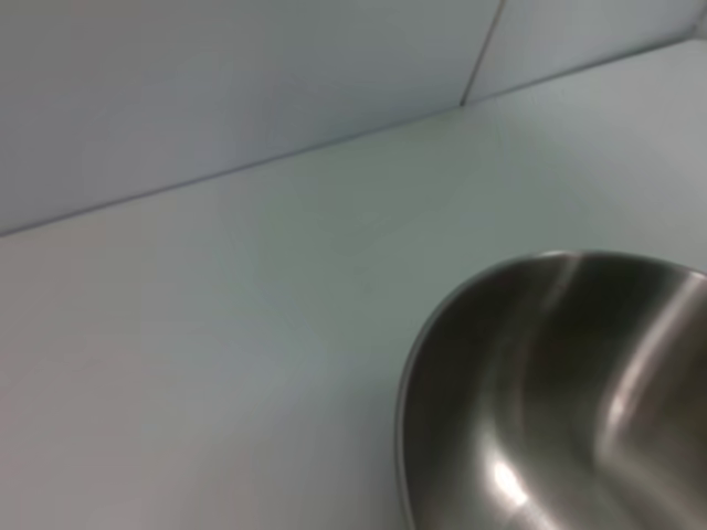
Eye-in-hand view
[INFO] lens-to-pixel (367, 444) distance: 30.7 cm
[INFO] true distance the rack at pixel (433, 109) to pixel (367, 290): Not visible
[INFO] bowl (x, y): (565, 398)
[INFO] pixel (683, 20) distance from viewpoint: 70.7 cm
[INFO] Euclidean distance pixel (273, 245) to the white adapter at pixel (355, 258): Not in view
